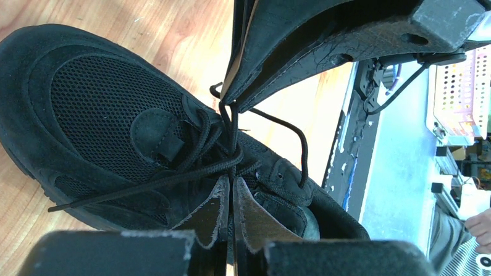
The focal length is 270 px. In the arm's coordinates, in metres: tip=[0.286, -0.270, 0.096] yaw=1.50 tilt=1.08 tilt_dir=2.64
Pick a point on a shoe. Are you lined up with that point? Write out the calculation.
Shoe: at (108, 133)
Spot straight below the gripper: (165, 174)
Offset right in the image ≈ -0.061 m
Offset up in the image ≈ 0.025 m
Image right, in the arm's axes = (cos(yaw), sin(yaw)) = (cos(1.50), sin(1.50)) = (0.071, 0.997)
Image up, in the arm's axes = (-sin(yaw), cos(yaw)) = (-0.997, 0.071)
Move = offset right · image right + offset up · image up = -0.061 · (0.071, 0.997) + 0.025 · (-0.997, 0.071) = (-0.029, -0.059) m
Target = tip + move = (0.286, -0.270) + (-0.029, -0.059) = (0.257, -0.329) m
Length of the move = √((-0.029)² + (-0.059)²) = 0.066 m
Lined up (within 0.02 m)? 0.066 ≥ 0.02, so no
